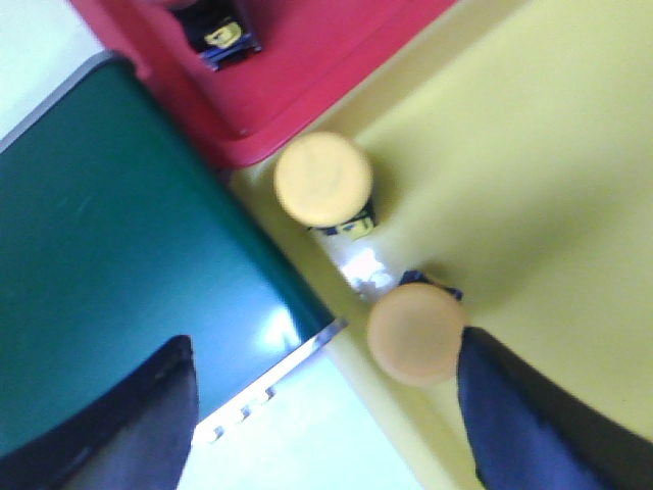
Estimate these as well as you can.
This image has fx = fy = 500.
> For the fingers to point straight at the red tray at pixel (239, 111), how much horizontal and vertical travel is needed? I need it in metres. Round it. Count right and up as positive.
-0.05, 0.04
> What's the spacing between the jaw tips and the yellow button at pixel (322, 174)? I need it in metres. Round it.
0.10
> Find the depth of the red tray. I need it in metres. Round it.
0.28
